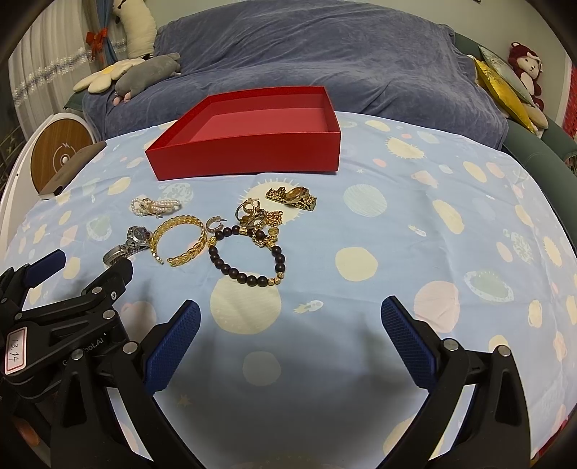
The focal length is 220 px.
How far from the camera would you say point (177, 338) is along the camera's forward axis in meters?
0.080

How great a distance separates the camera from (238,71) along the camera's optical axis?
0.781 m

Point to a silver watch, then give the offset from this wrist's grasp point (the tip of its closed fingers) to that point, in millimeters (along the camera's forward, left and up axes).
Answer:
(128, 243), offset (51, 163, 27)

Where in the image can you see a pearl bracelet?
(154, 206)

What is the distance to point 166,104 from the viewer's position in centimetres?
74.7

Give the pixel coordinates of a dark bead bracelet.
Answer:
(249, 257)

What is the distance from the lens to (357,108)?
701 mm

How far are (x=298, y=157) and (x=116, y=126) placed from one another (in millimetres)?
1165

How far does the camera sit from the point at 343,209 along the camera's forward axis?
21.0 cm

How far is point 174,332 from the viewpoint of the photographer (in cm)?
7.8

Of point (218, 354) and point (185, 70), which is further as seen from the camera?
point (185, 70)

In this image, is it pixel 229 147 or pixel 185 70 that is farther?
pixel 185 70

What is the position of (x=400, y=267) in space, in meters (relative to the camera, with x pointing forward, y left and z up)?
(0.164, -0.091, -0.027)

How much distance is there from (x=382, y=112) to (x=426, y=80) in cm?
38.3

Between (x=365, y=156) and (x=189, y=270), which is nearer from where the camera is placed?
(x=189, y=270)

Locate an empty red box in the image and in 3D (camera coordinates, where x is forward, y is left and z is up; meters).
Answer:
[249, 158], at (0.235, 0.044, 0.084)

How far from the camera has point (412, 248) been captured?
175 millimetres

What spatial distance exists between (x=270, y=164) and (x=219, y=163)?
2.38 inches

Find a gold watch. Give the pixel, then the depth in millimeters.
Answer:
(292, 196), 210 millimeters

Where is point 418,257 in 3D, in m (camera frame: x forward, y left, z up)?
(0.168, -0.111, -0.020)

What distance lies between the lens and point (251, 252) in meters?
0.182

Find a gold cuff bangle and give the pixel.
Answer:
(180, 239)
